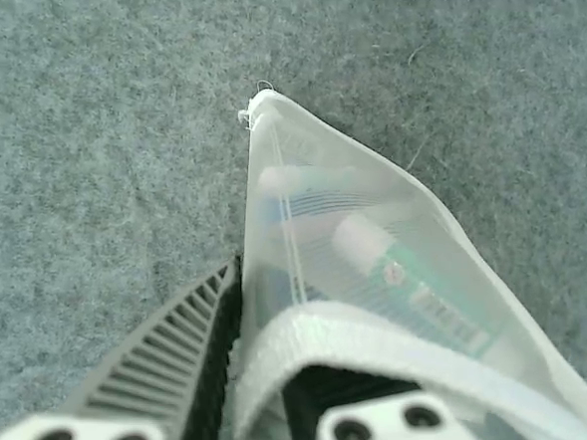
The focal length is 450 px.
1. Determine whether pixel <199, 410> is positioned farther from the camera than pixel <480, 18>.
No.
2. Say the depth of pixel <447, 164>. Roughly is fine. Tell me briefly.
31 cm or so.
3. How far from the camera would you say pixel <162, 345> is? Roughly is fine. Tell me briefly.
Roughly 9 cm.
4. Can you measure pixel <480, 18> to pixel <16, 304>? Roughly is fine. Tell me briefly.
approx 33 cm
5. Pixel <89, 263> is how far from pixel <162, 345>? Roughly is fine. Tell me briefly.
Straight line: 18 cm.
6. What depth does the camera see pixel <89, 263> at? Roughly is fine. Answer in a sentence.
I'd estimate 25 cm.
